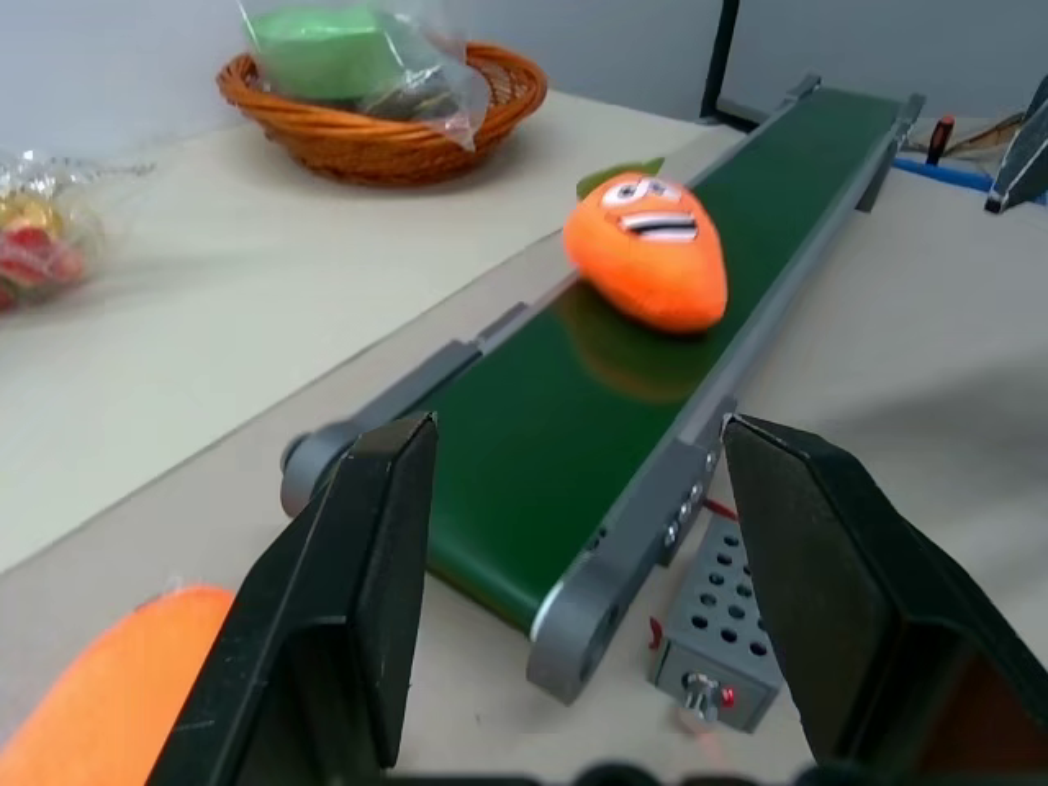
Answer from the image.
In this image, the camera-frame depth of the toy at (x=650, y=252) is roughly 10in.
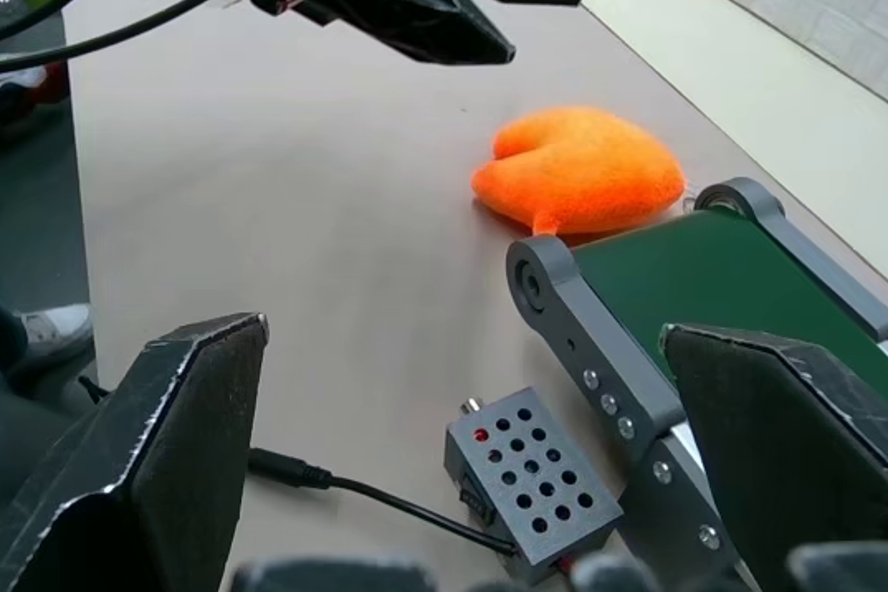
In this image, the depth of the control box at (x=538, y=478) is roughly 9in.
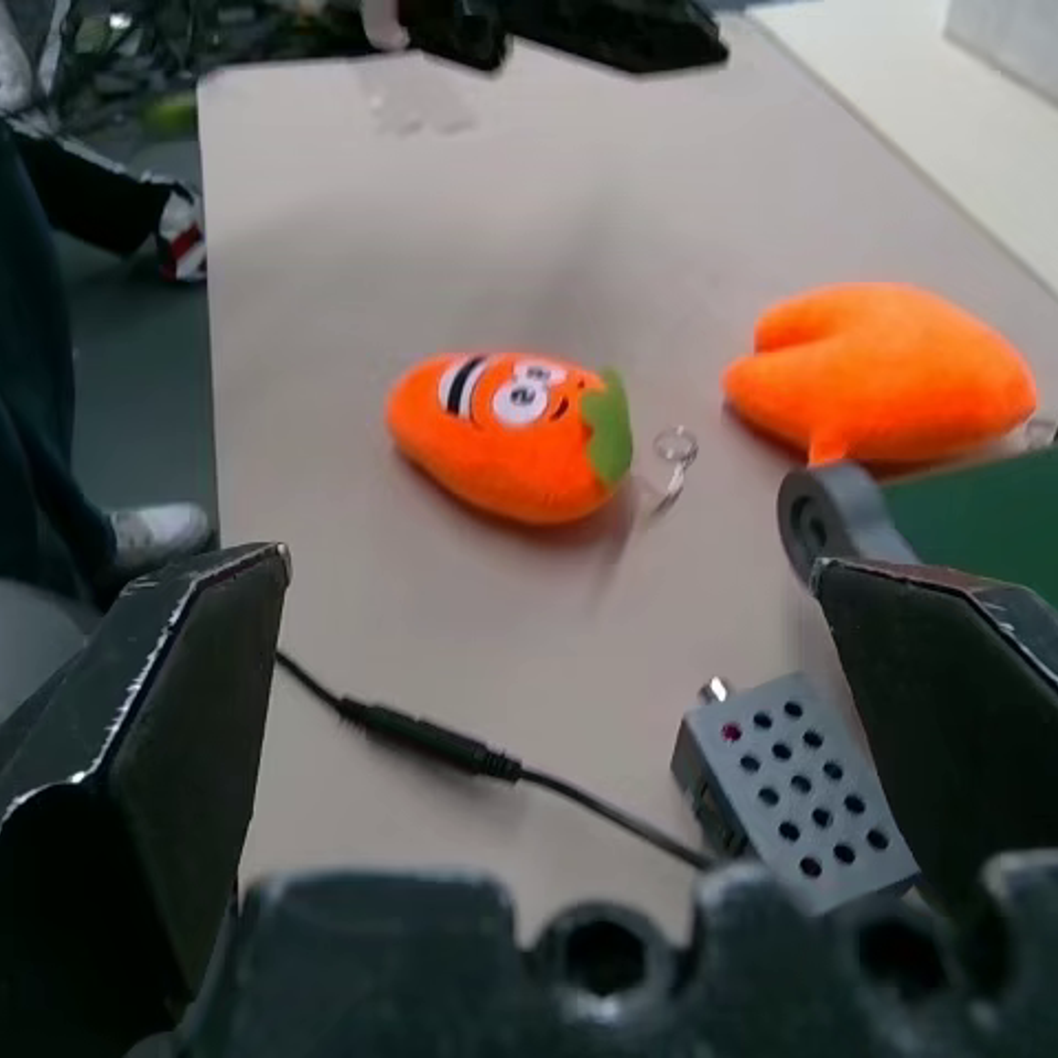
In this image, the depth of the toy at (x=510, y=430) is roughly 12in.
